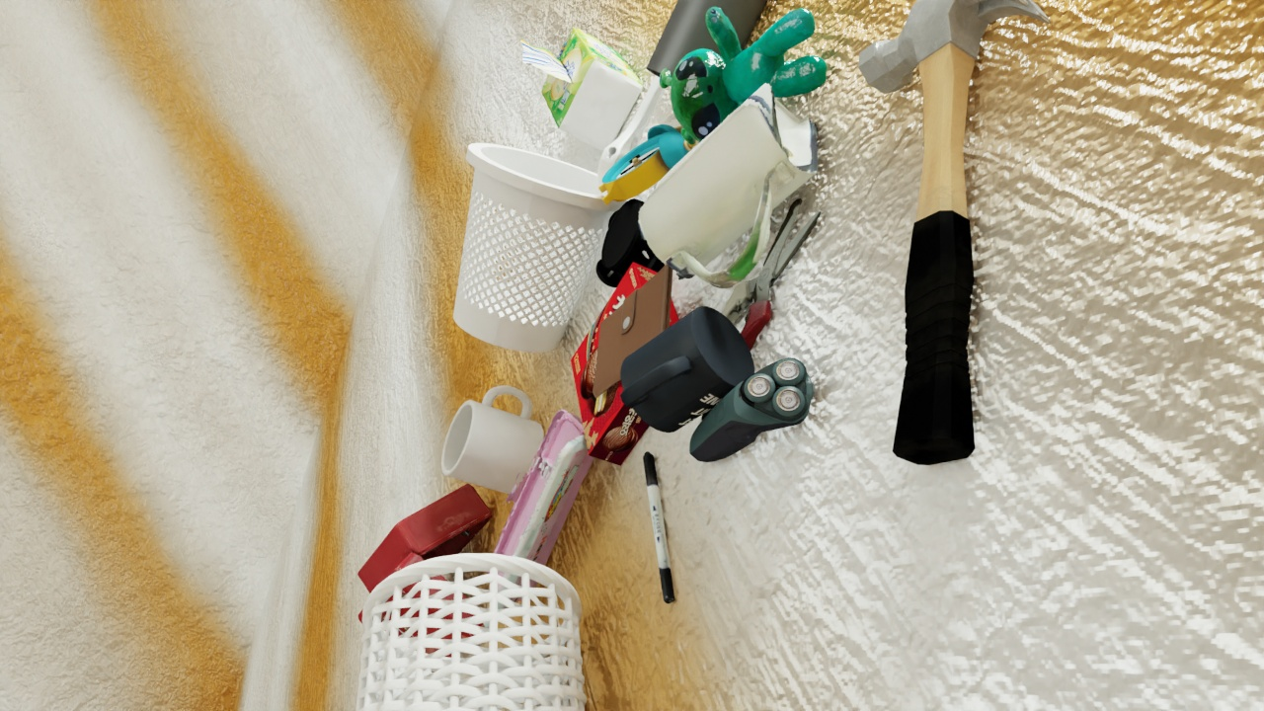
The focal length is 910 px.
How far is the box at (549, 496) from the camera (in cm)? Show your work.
Edges: (578, 419), (515, 557)
Real size across the view ≈ 15.2 cm
Size in the image = sqrt((578 - 515)^2 + (557 - 419)^2) = 152 px
Distance = focal length * real size / size in the image = 910 * 15.2 / 152 = 91.0 cm
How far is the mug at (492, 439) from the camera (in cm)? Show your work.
Edges: (512, 386), (477, 486)
Real size across the view ≈ 12.4 cm
Size in the image = sqrt((512 - 477)^2 + (486 - 386)^2) = 106 px
Distance = focal length * real size / size in the image = 910 * 12.4 / 106 = 106.5 cm
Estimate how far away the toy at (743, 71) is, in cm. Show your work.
Edges: (661, 85), (812, 15)
Real size across the view ≈ 15.2 cm
Size in the image = sqrt((812 - 661)^2 + (85 - 15)^2) = 166 px
Distance = focal length * real size / size in the image = 910 * 15.2 / 166 = 83.3 cm
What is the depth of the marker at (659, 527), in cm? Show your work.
Edges: (648, 452), (669, 604)
Real size across the view ≈ 12.8 cm
Size in the image = sqrt((669 - 648)^2 + (604 - 452)^2) = 153 px
Distance = focal length * real size / size in the image = 910 * 12.8 / 153 = 76.1 cm
